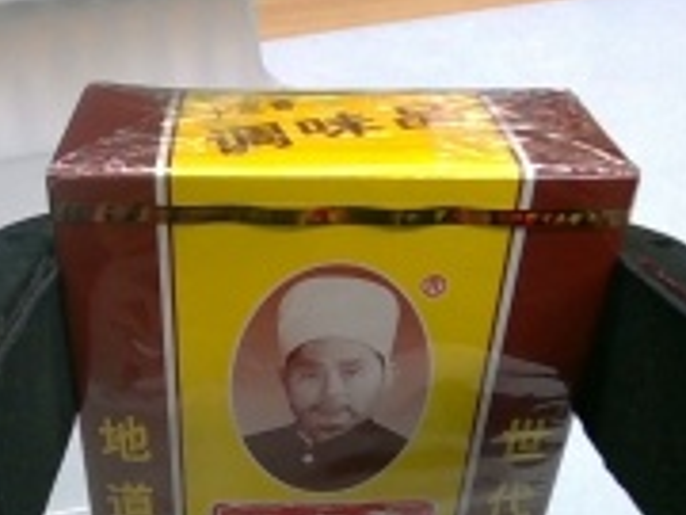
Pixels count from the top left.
> Tell me if the spot at (604, 192) is nearer to the camera than 10 centimeters. Return a boolean.
true
> Tell me if the spot at (20, 93) is nearer to the camera than 37 centimeters. Return a boolean.
true
> Tell me if the spot at (283, 478) is nearer to the camera than 4 centimeters. Return a boolean.
false
